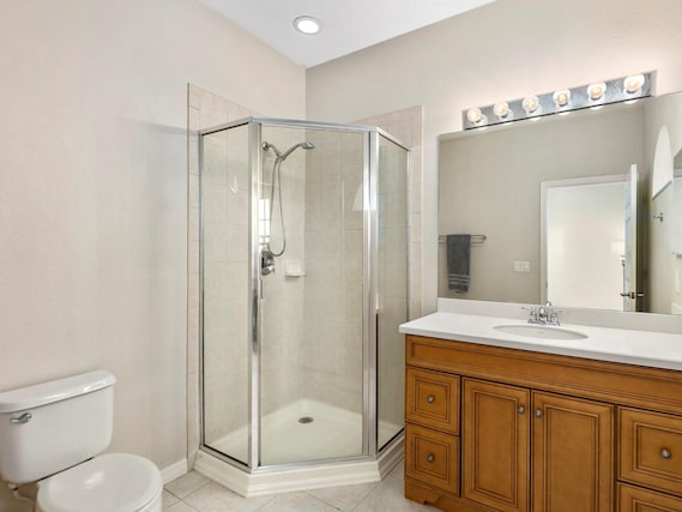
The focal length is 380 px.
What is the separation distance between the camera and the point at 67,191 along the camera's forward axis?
1711 millimetres

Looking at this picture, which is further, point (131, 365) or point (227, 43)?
point (227, 43)

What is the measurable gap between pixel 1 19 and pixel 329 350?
2.20 metres

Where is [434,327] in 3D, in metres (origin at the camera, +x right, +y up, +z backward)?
(0.47, -0.36, -1.88)

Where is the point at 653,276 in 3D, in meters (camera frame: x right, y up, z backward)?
(1.51, -0.10, -1.76)

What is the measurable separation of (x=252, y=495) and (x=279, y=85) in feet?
8.75

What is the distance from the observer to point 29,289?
5.25 feet

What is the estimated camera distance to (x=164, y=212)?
211 cm

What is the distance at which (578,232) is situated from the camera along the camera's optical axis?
1.95 metres

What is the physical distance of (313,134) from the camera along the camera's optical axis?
228cm

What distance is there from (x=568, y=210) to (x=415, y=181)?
0.93 metres

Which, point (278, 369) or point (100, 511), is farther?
point (278, 369)

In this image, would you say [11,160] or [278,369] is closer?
[11,160]

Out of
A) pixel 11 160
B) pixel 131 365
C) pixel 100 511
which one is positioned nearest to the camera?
pixel 100 511

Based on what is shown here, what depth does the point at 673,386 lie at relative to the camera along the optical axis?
129cm

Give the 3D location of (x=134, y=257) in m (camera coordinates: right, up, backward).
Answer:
(-1.05, -0.01, -1.97)

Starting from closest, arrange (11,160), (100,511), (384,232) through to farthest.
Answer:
1. (100,511)
2. (11,160)
3. (384,232)

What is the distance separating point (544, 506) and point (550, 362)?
1.97 ft

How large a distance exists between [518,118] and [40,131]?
235 centimetres

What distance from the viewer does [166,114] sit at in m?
2.10

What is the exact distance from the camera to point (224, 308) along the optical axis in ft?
7.52

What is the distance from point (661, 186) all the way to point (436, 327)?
4.11 ft

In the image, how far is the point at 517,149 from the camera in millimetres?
2146
